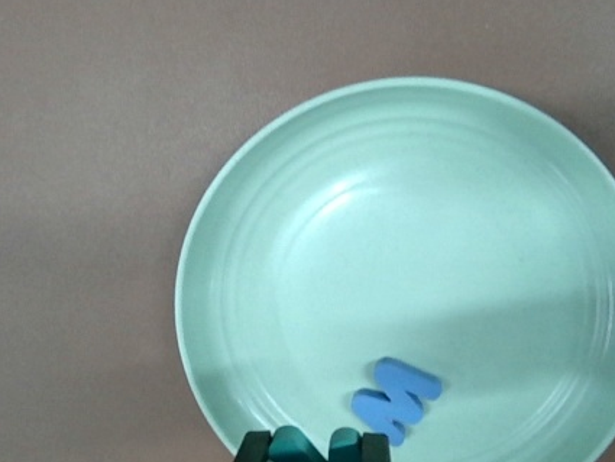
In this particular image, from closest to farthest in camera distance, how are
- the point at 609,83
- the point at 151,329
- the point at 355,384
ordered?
the point at 609,83
the point at 355,384
the point at 151,329

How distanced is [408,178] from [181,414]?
0.16 meters

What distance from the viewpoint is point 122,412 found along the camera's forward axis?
0.29 m

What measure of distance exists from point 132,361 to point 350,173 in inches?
5.73

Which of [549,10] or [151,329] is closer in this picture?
[549,10]

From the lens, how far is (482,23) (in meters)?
0.23

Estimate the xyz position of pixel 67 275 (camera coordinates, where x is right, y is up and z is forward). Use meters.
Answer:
(-0.117, -0.022, 0.282)

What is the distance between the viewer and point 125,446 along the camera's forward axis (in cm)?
29.3

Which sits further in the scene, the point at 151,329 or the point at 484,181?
the point at 151,329

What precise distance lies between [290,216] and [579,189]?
121 millimetres

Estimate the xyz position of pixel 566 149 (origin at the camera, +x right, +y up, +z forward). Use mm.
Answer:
(100, 31, 211)

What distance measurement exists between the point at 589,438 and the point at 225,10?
24.1cm

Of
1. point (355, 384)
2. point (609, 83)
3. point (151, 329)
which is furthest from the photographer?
point (151, 329)

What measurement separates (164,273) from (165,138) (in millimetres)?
63

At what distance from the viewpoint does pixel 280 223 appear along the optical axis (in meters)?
0.25

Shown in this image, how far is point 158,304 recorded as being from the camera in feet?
0.91

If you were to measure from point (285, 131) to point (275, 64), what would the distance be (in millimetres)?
36

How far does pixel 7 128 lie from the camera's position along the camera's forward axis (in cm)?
27.5

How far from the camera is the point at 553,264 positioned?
9.14 inches

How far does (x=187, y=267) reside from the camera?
24.6cm

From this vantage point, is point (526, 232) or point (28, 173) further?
point (28, 173)

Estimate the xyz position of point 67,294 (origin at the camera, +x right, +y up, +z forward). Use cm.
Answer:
(-11.8, -3.2, 28.4)

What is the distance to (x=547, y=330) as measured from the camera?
0.778 feet
